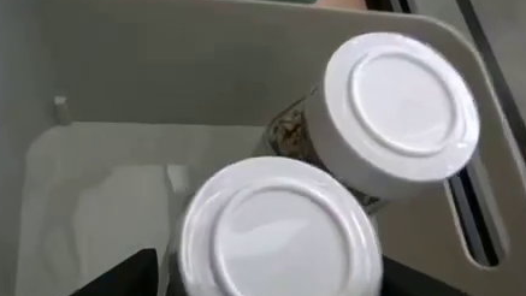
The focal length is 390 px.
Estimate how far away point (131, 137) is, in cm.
20.0
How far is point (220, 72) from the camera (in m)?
0.173
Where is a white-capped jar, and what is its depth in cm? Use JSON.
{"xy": [277, 252], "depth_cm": 8.0}
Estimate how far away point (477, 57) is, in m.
0.152
